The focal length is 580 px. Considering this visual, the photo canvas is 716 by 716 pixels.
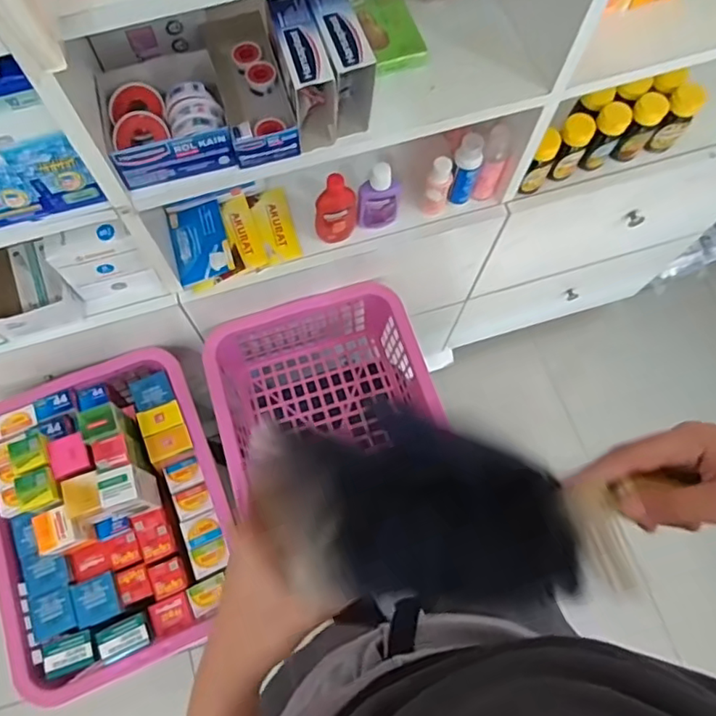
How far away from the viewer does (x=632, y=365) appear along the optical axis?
1.60 metres

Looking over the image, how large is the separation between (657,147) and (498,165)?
0.917 ft

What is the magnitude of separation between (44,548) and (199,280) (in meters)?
0.39

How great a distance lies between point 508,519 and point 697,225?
99.4 cm

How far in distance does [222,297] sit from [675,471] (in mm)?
680

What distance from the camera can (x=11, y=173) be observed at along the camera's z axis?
1.656 ft

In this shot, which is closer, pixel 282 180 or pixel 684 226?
pixel 282 180

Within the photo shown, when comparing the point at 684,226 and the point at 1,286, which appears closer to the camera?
the point at 1,286

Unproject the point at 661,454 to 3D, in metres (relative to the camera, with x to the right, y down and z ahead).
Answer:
(0.177, 0.056, 0.356)

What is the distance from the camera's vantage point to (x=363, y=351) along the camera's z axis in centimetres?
100.4

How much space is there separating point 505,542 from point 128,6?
44.3cm

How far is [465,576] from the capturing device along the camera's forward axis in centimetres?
33.0

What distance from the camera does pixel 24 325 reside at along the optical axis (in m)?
0.73

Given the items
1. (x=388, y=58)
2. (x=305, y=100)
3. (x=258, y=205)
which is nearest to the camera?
(x=305, y=100)

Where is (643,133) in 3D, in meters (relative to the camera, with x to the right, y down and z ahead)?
(0.398, -0.315, 0.819)

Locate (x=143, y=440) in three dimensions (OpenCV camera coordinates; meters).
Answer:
(-0.306, 0.117, 0.811)

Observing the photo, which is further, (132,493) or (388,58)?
(132,493)

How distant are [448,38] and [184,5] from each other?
0.39m

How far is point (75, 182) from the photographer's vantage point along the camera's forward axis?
53.6 centimetres

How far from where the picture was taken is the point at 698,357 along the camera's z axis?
1.55 meters

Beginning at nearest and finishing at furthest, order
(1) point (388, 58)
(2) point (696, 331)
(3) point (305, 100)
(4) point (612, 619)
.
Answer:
(4) point (612, 619), (3) point (305, 100), (1) point (388, 58), (2) point (696, 331)

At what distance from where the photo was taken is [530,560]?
32.4 centimetres

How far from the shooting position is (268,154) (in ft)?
1.91
